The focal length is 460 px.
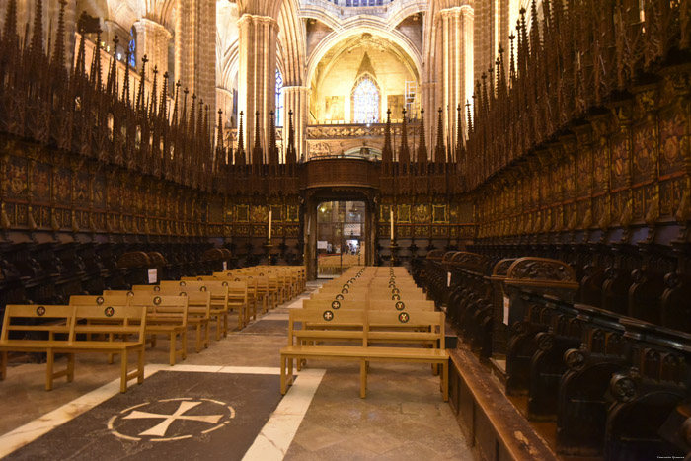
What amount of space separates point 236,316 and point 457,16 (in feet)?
70.0

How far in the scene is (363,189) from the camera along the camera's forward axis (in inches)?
615

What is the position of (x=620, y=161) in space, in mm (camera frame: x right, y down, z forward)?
(3533, -888, 5906)

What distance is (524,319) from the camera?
10.1 ft

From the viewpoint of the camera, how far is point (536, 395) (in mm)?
2453

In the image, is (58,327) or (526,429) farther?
(58,327)

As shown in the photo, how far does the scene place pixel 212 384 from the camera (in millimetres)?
4395

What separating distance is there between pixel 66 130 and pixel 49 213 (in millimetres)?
1557

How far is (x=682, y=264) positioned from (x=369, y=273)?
20.2 feet

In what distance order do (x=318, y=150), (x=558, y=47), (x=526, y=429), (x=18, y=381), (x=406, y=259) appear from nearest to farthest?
1. (x=526, y=429)
2. (x=18, y=381)
3. (x=558, y=47)
4. (x=406, y=259)
5. (x=318, y=150)

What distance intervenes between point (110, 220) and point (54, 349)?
6.90 m

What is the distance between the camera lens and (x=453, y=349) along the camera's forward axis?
169 inches

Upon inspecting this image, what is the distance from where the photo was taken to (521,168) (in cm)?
945

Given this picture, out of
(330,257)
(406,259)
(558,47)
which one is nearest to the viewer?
(558,47)

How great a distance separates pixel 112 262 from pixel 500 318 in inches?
298

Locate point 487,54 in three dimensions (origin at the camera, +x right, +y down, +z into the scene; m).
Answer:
(4.81, -5.96, 15.59)

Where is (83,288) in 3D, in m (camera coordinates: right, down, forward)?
(-4.18, 0.93, 7.33)

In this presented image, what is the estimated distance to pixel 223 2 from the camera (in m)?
33.8

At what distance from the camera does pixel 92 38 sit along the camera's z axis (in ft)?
73.6

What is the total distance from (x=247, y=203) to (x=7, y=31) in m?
9.29

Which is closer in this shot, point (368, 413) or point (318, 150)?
point (368, 413)

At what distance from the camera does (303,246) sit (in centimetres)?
1594
